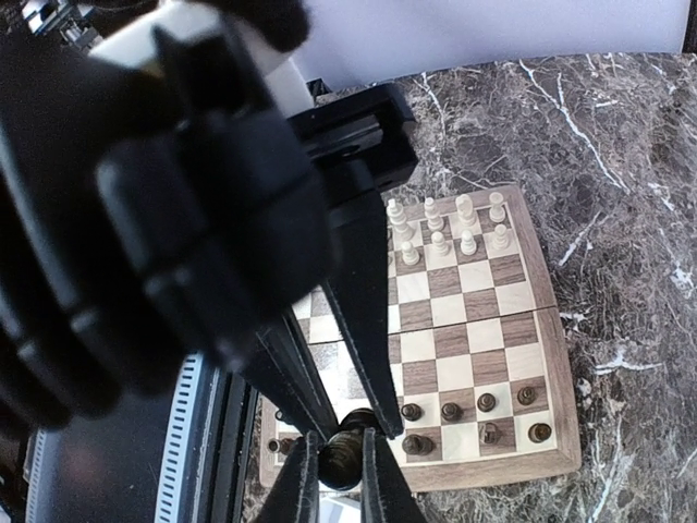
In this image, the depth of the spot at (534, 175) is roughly 15 inches.
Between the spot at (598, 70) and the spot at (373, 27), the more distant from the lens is the spot at (373, 27).
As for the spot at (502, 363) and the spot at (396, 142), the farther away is the spot at (502, 363).
